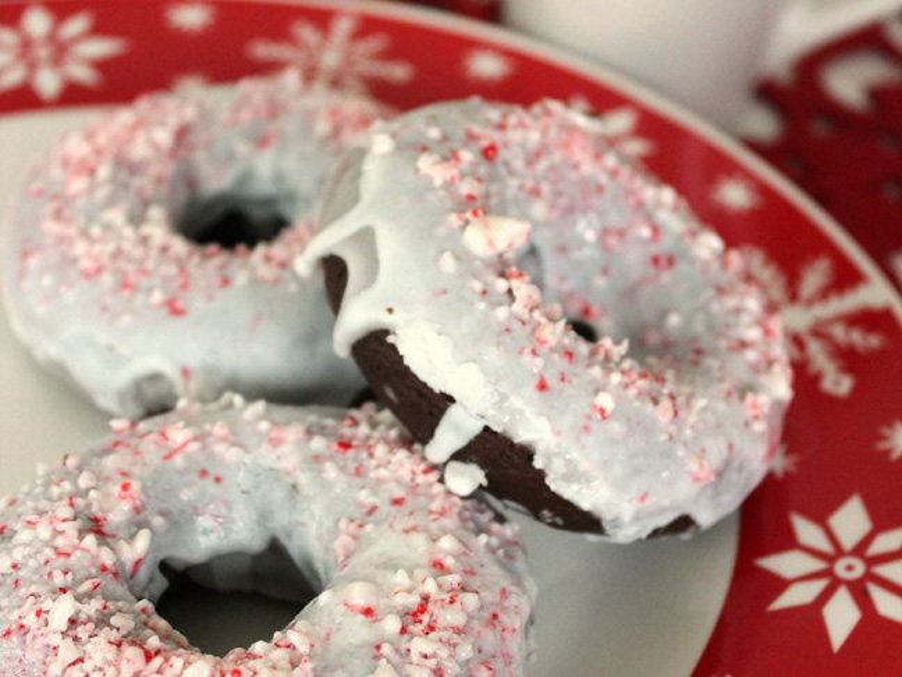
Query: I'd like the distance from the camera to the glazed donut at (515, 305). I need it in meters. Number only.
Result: 0.221
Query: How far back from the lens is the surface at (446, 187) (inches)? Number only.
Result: 9.0
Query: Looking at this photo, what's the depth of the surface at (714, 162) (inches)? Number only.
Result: 12.2
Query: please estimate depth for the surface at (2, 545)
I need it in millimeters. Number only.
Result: 213
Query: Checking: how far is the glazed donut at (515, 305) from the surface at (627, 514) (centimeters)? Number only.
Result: 3.3
